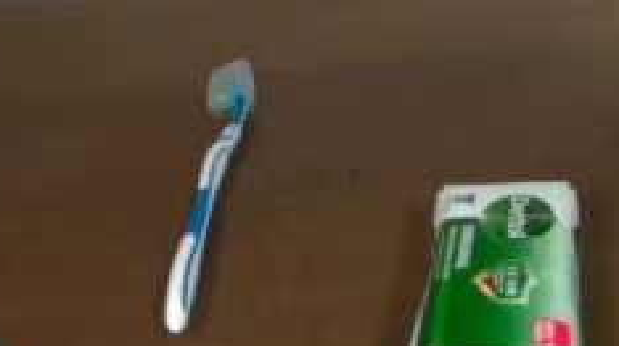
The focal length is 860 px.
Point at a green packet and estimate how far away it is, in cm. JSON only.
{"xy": [495, 339], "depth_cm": 27.9}
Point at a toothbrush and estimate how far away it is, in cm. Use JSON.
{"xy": [231, 93], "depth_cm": 46.2}
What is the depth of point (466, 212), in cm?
33.0
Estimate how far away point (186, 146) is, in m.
0.44
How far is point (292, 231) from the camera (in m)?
0.38
